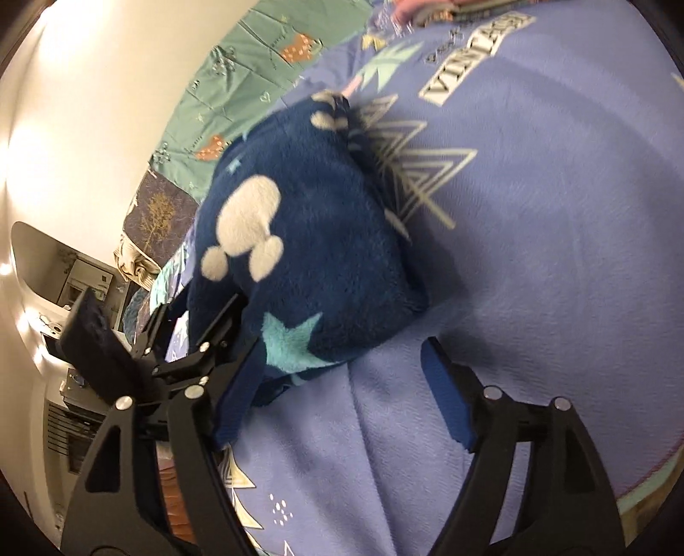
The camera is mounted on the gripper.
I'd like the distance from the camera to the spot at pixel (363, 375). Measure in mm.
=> 143 millimetres
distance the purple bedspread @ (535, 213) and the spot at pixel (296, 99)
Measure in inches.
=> 28 inches
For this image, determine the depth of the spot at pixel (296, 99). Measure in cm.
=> 62 centimetres
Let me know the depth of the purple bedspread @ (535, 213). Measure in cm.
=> 10 centimetres
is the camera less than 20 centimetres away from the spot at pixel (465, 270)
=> yes
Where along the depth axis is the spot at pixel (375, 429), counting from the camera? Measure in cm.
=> 12 centimetres
